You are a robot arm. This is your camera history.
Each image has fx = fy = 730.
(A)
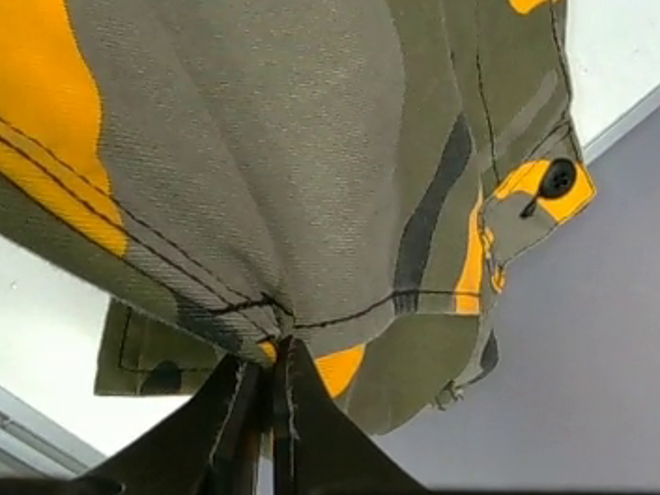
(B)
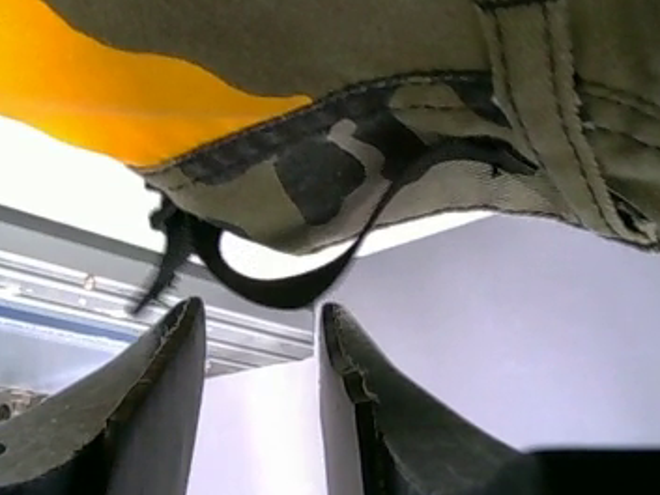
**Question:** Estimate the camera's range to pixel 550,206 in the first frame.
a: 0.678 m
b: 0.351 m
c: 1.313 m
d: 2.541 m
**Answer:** b

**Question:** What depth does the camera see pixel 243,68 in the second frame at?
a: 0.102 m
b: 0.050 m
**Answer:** a

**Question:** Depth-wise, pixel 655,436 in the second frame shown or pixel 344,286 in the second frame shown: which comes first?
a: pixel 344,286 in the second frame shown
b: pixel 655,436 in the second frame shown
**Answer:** b

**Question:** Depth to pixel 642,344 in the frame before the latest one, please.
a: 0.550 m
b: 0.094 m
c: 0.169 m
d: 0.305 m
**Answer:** d

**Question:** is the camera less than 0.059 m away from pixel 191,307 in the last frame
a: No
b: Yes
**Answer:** a

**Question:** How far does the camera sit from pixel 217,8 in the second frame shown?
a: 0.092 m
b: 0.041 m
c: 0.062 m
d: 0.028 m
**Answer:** a

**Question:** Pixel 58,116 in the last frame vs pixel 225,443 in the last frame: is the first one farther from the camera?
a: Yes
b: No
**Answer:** b

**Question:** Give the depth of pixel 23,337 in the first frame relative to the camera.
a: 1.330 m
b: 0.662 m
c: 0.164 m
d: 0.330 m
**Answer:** d

